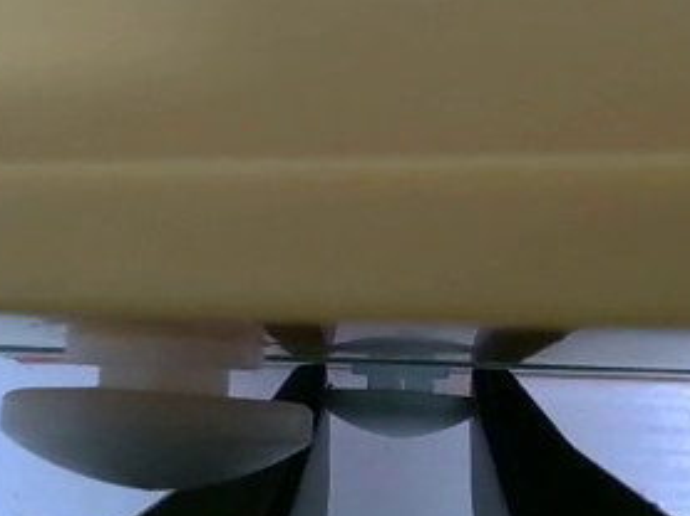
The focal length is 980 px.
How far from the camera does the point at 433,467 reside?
0.25 meters

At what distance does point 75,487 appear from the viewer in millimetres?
279

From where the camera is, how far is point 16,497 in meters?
0.28

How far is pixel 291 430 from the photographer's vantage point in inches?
4.39

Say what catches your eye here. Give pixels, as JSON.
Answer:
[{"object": "small pale knob", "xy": [400, 388]}]

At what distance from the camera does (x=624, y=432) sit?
0.790 ft

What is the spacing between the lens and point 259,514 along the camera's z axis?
90mm
